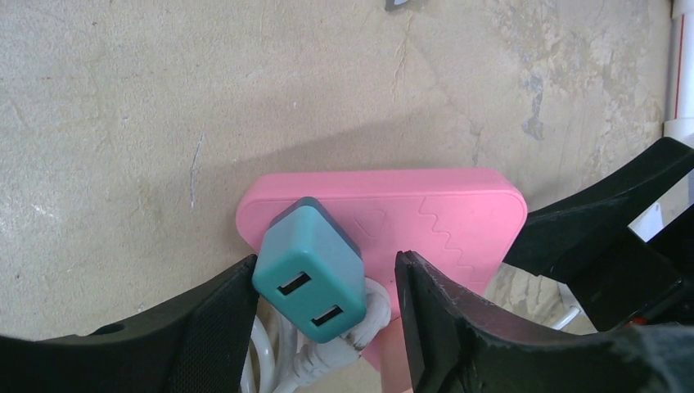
Which is the shorter reach from the fingertips, the teal adapter at <309, 265> or the pink power strip at <444, 213>? Answer: the teal adapter
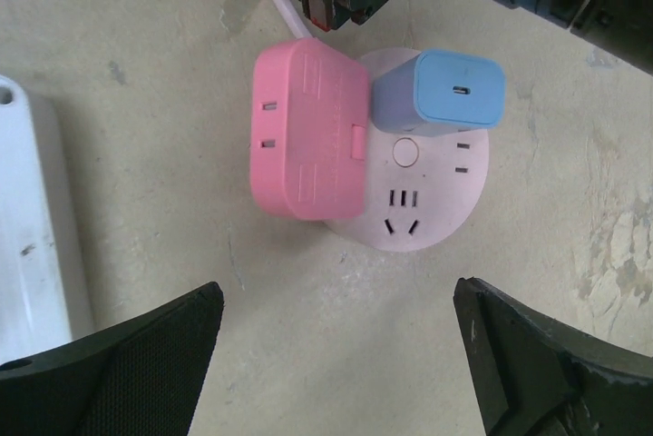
Which is the shorter reach from the fingertips, the pink block at <310, 82> or the white power strip at <33, 306>? Answer: the pink block
